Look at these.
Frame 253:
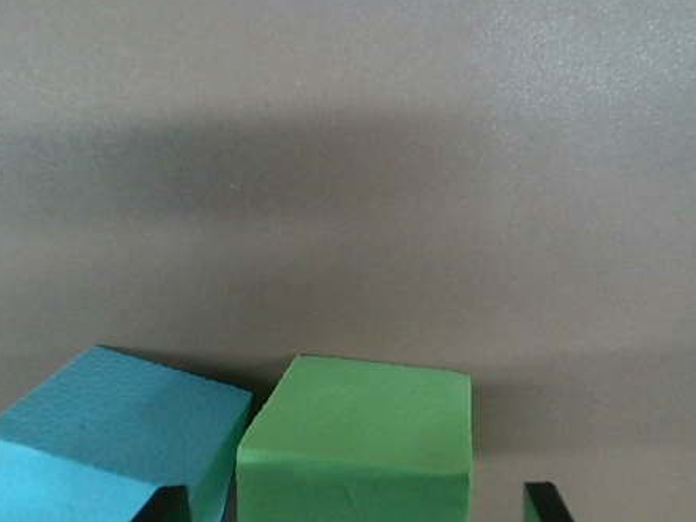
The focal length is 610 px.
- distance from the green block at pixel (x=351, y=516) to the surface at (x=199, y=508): 4.5cm
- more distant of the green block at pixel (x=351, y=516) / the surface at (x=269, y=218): the surface at (x=269, y=218)
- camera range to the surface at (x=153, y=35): 18.9cm
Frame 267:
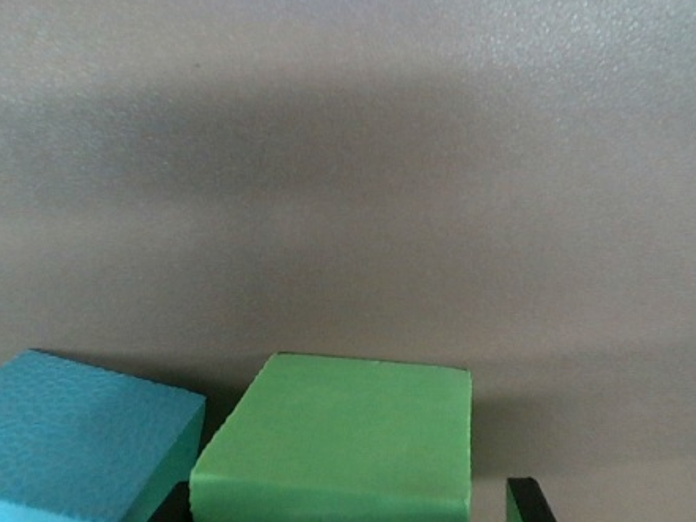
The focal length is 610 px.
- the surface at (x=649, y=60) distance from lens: 14.5cm
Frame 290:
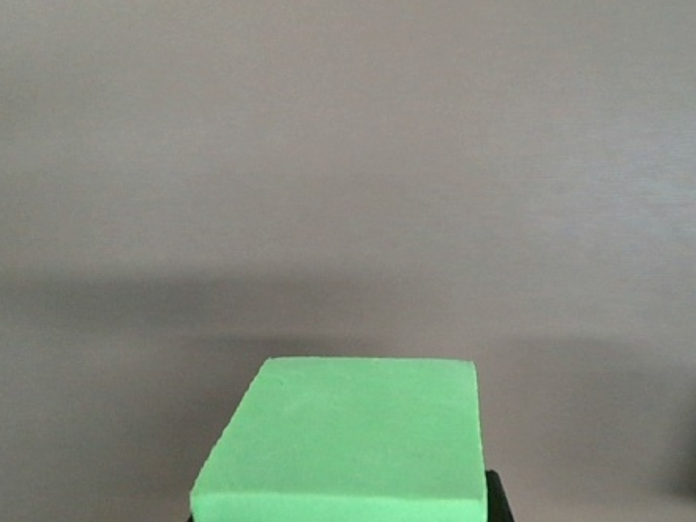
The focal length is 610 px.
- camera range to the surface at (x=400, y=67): 29.9cm
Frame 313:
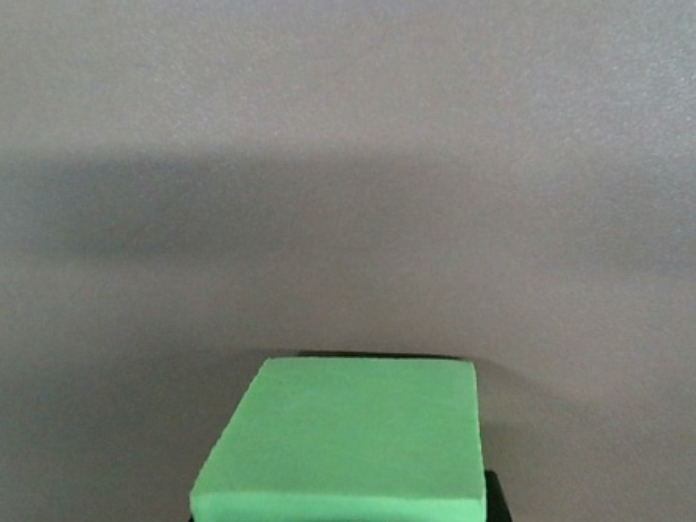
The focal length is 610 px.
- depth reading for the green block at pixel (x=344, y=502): 11.7cm
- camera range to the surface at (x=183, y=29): 17.3cm
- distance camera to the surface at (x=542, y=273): 16.5cm
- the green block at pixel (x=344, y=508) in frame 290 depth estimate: 11.9cm
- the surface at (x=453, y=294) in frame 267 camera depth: 17.1cm
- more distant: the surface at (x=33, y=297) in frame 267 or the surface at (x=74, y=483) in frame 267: the surface at (x=33, y=297) in frame 267
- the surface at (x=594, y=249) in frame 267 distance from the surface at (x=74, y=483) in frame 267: 14.4cm
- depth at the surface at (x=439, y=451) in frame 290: 13.0cm
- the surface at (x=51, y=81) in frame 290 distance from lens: 33.2cm
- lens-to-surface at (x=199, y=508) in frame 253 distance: 16.9cm
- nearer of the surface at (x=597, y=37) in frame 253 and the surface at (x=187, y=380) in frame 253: the surface at (x=597, y=37) in frame 253
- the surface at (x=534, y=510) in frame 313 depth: 17.9cm
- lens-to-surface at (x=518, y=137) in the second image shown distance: 15.6cm
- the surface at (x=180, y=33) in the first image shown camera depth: 18.8cm
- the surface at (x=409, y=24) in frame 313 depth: 16.0cm
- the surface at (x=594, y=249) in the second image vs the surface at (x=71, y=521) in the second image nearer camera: the surface at (x=71, y=521) in the second image
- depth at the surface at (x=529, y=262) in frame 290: 29.2cm
